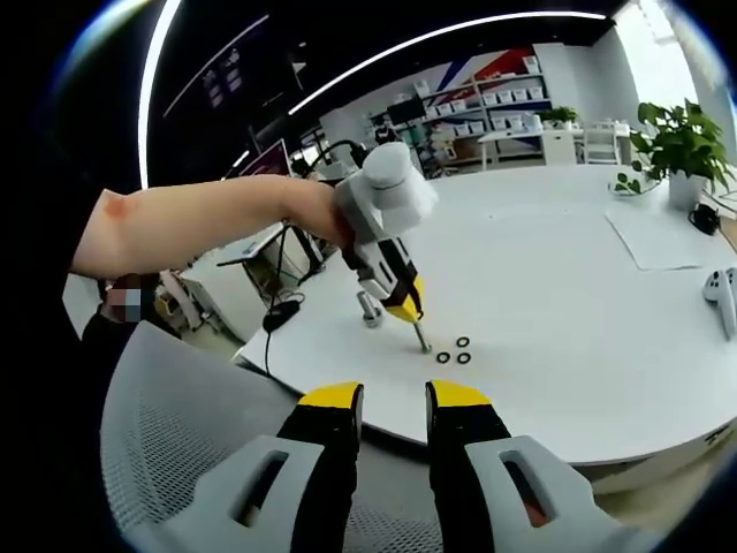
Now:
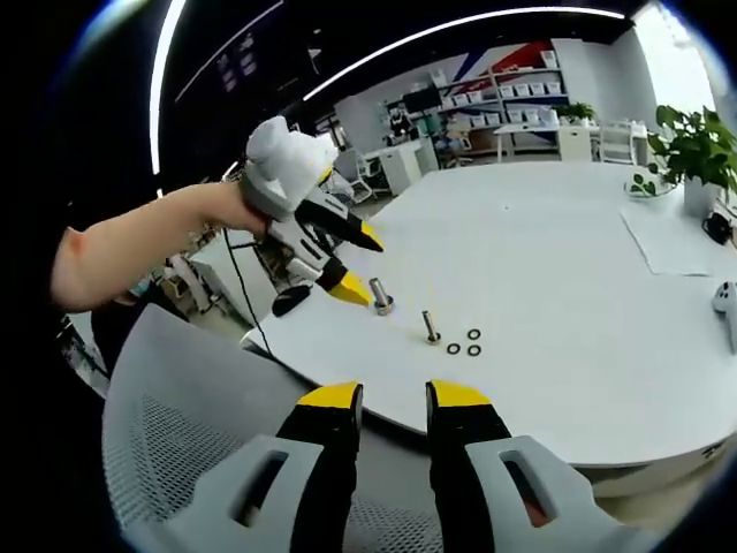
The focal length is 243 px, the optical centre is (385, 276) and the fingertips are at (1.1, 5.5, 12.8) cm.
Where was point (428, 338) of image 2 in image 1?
[420, 347]
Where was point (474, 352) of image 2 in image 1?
[464, 360]
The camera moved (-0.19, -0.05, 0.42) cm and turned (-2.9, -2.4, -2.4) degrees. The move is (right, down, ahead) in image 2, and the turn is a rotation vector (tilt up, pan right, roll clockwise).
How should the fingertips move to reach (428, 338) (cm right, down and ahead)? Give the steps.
Same point in image 1: (420, 347)
Lens distortion: small
Without the rotation = (420, 347) rotated by (2.9, 2.4, 2.4) degrees = (427, 336)
Disparity in y = 336 - 338 = -2 px, too small to triangulate
Depth by eye ≈ 33.7 cm
Right of the camera ≈ 6.2 cm
Down from the camera ≈ 8.9 cm
Offset = (right, down, depth) - fingertips = (6.2, 8.9, 33.7) - (1.1, 5.5, 12.8) = (5.1, 3.4, 20.9) cm
Would closing now pinch that exact spot? no
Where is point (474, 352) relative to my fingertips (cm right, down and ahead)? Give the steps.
Same point in image 1: (464, 360)
Lens distortion: small
Without the rotation = (464, 360) rotated by (2.9, 2.4, 2.4) degrees = (471, 351)
Disparity in x = 471 - 474 = -3 px, too small to triangulate
Depth by eye ≈ 29.7 cm
Right of the camera ≈ 11.9 cm
Down from the camera ≈ 10.2 cm
Offset = (right, down, depth) - fingertips = (11.9, 10.2, 29.7) - (1.1, 5.5, 12.8) = (10.8, 4.7, 16.9) cm
Would closing now pinch that exact spot? no
